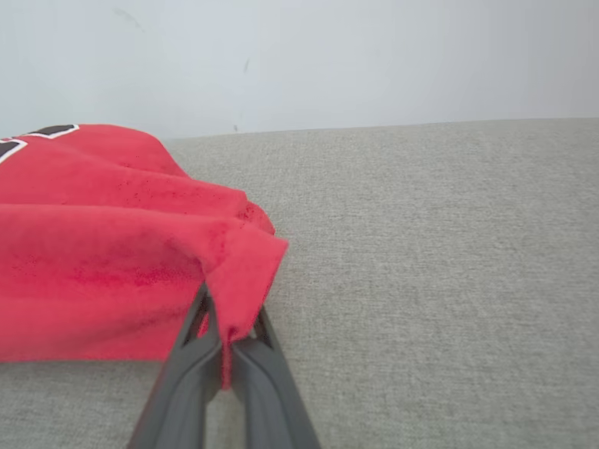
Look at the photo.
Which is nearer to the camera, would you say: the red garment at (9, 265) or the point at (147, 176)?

red garment at (9, 265)

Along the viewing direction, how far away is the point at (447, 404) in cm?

13.4

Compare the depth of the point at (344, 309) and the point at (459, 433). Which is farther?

point at (344, 309)

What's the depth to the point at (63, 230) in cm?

12.1

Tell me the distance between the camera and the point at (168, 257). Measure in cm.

12.2

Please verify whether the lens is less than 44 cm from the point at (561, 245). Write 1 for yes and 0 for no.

1

